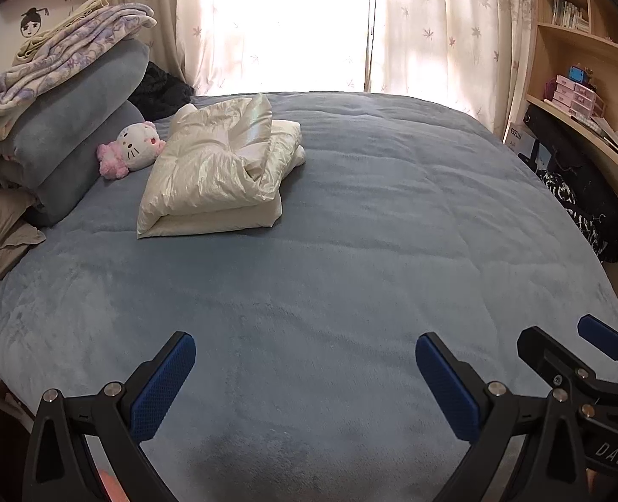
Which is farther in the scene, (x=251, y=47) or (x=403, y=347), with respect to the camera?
(x=251, y=47)

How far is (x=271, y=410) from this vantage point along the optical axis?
0.768 ft

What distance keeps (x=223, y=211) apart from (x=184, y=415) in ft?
1.021

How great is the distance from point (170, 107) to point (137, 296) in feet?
5.020

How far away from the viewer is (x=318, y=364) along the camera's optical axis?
273mm

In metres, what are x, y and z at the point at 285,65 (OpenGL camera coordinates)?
(-0.148, 1.160, -1.351)

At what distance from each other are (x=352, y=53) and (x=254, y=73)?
2.079 feet

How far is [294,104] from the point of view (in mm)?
969

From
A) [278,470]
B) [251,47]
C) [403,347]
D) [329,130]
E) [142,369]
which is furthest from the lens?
[251,47]

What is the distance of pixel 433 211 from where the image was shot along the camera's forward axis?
1.531ft

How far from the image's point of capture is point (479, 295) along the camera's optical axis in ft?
1.095

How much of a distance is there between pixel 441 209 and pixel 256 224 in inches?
13.99

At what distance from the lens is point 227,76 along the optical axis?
143.1 centimetres

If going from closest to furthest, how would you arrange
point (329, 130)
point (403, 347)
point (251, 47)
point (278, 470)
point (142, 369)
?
point (142, 369), point (278, 470), point (403, 347), point (329, 130), point (251, 47)

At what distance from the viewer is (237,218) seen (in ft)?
1.376

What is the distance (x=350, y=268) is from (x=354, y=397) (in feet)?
0.587

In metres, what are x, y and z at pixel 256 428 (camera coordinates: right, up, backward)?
(-0.053, -0.178, -0.219)

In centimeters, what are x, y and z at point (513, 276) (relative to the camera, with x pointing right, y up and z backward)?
(35.4, -4.1, -35.5)

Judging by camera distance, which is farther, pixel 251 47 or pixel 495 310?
pixel 251 47

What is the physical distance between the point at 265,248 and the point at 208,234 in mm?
111

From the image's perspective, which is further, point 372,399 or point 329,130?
point 329,130

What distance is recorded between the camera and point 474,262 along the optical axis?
0.379m

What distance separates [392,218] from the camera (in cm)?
44.6
